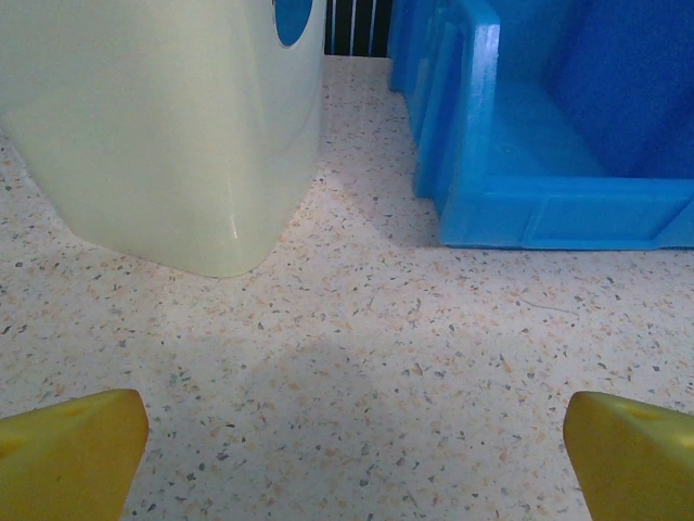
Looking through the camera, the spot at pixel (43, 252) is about 216 mm away.
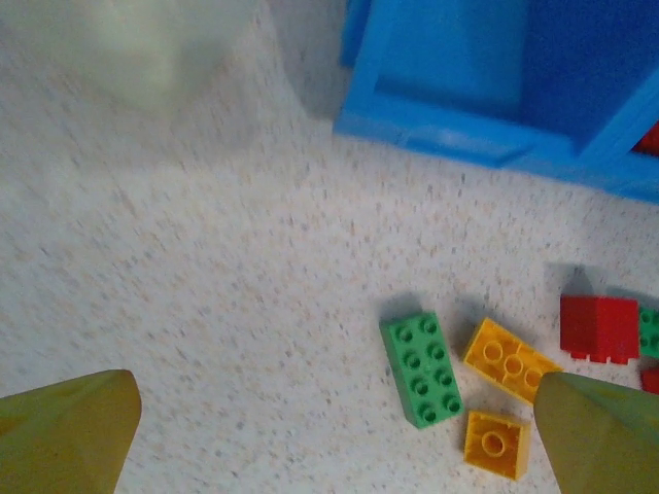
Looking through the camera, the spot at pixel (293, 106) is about 264 mm away.
